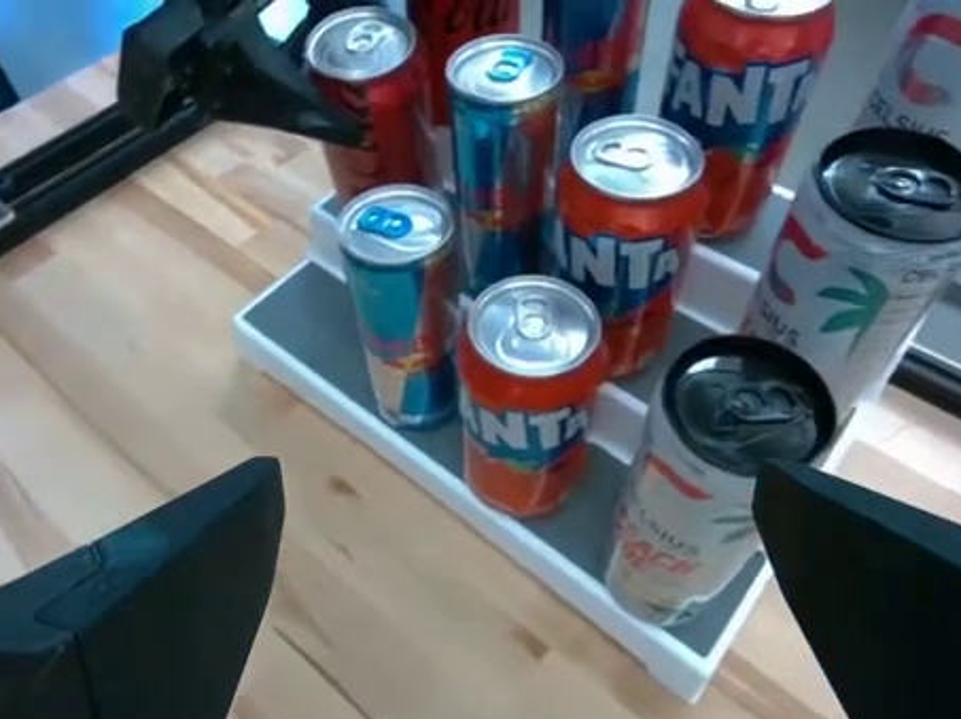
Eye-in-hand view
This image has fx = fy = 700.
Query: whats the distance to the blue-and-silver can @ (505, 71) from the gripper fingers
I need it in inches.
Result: 9.8 inches
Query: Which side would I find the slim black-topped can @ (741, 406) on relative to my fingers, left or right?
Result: Right
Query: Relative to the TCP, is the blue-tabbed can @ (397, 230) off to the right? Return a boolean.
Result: False
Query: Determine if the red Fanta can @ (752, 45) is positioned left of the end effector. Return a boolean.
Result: False
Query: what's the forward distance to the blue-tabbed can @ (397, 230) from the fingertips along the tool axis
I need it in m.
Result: 0.211 metres
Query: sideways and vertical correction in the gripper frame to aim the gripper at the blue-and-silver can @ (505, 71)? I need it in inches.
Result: 0.1 inches right and 3.0 inches up
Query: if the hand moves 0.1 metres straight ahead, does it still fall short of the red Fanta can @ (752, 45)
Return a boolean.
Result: True
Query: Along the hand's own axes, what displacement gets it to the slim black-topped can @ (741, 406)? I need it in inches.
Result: 2.9 inches right, 1.2 inches down and 4.2 inches forward
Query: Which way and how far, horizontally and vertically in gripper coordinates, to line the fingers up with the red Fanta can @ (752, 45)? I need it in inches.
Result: 4.0 inches right and 3.3 inches up
